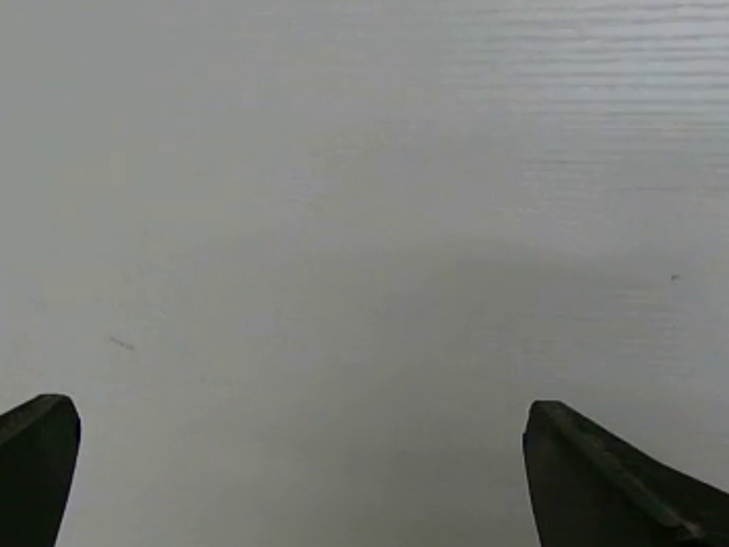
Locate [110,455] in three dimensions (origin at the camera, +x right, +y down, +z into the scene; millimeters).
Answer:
(-112, 80, 349)

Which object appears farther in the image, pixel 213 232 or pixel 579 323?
pixel 213 232

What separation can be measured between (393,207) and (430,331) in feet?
0.155

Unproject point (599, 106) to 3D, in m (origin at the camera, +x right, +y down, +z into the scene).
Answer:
(0.077, -0.055, 0.275)

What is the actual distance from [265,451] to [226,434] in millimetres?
19

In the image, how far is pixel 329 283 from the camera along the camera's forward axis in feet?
1.018

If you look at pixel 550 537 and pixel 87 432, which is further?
pixel 87 432

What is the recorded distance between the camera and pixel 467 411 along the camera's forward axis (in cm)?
29.6

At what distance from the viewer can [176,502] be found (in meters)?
0.339

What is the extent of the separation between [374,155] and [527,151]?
55 millimetres

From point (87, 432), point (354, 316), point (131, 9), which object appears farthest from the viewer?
point (87, 432)

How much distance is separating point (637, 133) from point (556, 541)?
0.178 metres

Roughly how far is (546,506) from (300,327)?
188 millimetres

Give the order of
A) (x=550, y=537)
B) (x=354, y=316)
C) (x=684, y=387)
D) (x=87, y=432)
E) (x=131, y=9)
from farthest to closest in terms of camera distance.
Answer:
(x=87, y=432) > (x=131, y=9) > (x=354, y=316) > (x=684, y=387) > (x=550, y=537)

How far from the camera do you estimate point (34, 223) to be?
354 millimetres

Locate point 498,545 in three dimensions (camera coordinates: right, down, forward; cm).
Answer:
(4.9, 10.1, 29.6)

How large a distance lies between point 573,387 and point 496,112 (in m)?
0.099

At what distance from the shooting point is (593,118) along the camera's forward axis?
27.6cm

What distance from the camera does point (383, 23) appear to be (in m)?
0.297

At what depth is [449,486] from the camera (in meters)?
0.300

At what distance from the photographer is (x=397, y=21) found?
295mm

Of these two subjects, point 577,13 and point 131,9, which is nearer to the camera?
point 577,13

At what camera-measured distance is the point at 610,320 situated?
0.279 m
